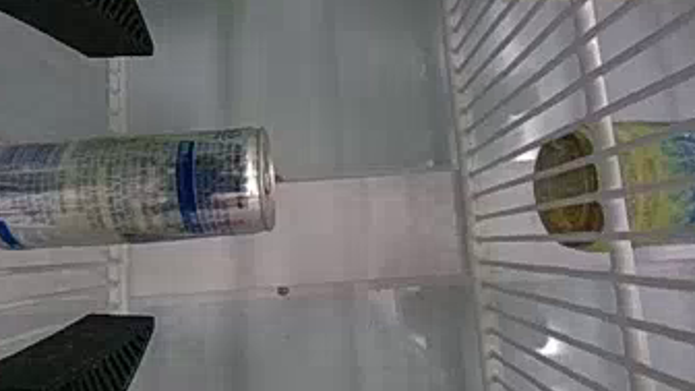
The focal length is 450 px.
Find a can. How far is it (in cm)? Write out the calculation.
Position in the image: (98, 191)
Endpoints: (119, 136), (126, 243)
Size in the image = sqrt((126 - 119)^2 + (243 - 136)^2) = 107 px
Actual size ≈ 5.1 cm
Depth = focal length * actual size / size in the image = 450 * 5.1 / 107 = 21.4 cm
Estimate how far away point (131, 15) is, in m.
0.155
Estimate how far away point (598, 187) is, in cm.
19.2
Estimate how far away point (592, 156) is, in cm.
19.4
